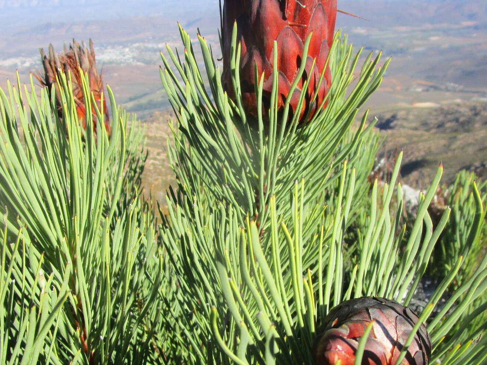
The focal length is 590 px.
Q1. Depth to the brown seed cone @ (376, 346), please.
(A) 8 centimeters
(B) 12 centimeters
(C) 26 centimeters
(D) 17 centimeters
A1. C

